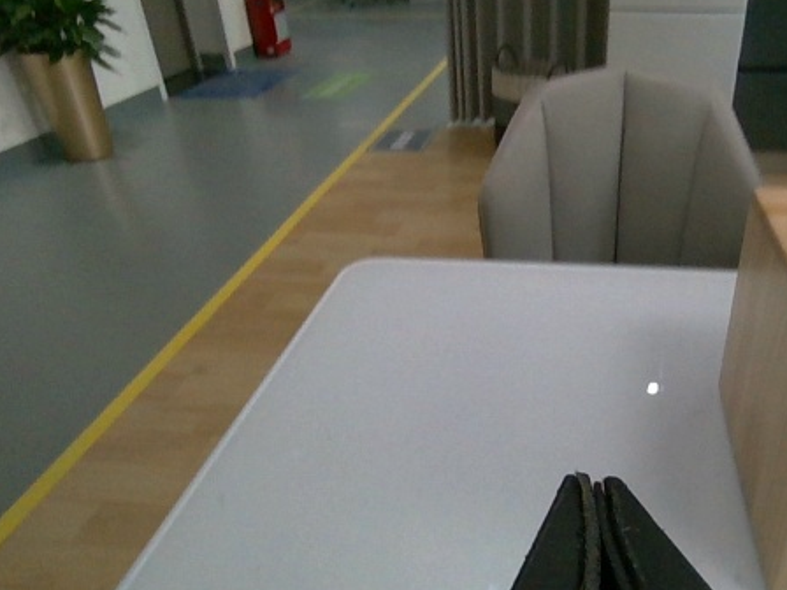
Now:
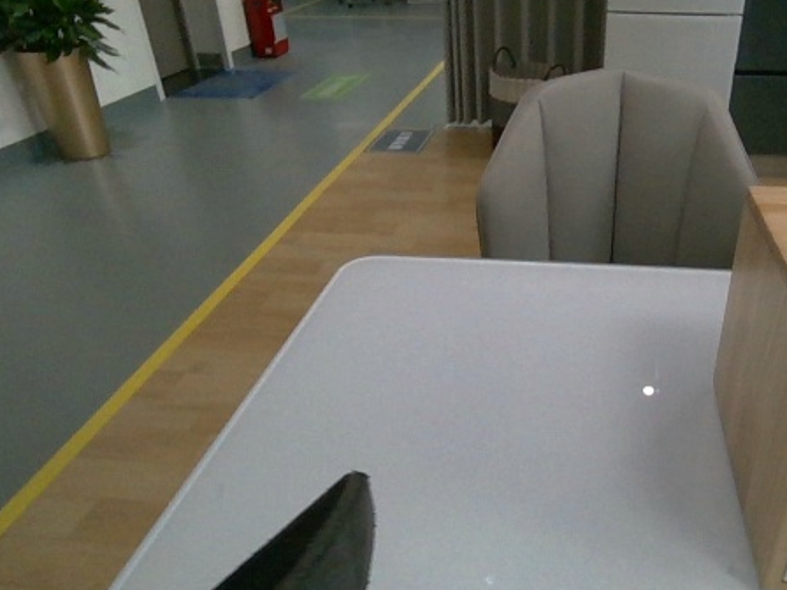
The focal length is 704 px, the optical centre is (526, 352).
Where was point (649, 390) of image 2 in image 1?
[653, 389]
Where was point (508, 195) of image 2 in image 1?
[511, 196]
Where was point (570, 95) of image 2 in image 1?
[572, 95]
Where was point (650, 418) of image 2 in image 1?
[655, 420]
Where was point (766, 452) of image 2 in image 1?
[774, 459]
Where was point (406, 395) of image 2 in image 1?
[409, 401]
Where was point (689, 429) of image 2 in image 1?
[695, 434]
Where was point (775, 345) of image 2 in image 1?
[782, 351]
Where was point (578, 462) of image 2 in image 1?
[583, 468]
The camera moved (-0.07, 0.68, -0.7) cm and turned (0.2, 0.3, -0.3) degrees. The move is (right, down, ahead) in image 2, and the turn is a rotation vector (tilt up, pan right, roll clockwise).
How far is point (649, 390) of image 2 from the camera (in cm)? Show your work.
Match in image 1: (653, 389)
Lens distortion: small
Without the rotation = (653, 389) rotated by (-0.2, -0.3, 0.3) degrees = (649, 392)
Shift in y = 392 - 390 = 2 px, too small to triangulate
Depth ≈ 73.0 cm
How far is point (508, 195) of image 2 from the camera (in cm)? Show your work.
Match in image 1: (511, 196)
Lens distortion: small
Without the rotation = (511, 196) rotated by (-0.2, -0.3, 0.3) degrees = (508, 198)
Shift in y = 198 - 195 = 3 px, too small to triangulate
Depth ≈ 112.7 cm
